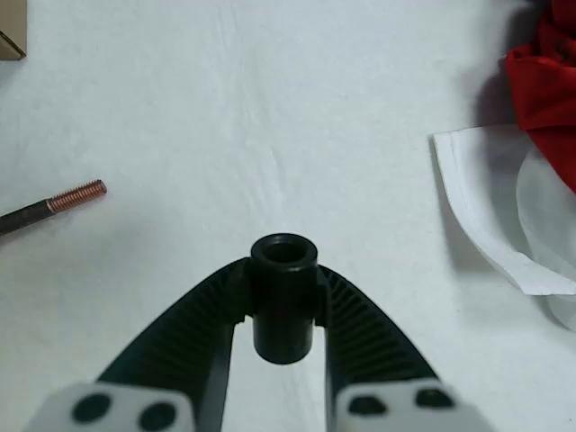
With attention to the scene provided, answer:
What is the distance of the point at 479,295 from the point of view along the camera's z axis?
0.245 metres

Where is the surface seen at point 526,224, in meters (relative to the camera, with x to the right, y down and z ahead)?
(0.134, 0.005, 0.238)

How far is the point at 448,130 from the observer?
25.3 centimetres

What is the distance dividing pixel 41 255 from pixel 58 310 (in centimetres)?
3.2

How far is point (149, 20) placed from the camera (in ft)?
0.801

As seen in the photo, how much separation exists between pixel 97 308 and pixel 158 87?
130 millimetres

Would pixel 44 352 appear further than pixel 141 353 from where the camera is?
Yes

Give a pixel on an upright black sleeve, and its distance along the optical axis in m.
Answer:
(284,315), 0.127 m

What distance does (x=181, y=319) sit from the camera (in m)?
0.103

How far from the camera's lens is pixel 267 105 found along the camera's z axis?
9.65 inches

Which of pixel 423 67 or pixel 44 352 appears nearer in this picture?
pixel 44 352

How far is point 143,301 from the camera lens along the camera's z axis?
0.227m

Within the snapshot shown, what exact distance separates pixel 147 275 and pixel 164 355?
150 mm

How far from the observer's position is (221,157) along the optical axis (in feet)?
0.785

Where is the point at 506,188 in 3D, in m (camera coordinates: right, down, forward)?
(0.128, -0.017, 0.248)

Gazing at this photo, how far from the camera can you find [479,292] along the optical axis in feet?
0.805

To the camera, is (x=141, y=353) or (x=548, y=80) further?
(x=548, y=80)

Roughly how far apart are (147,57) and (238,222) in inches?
4.42
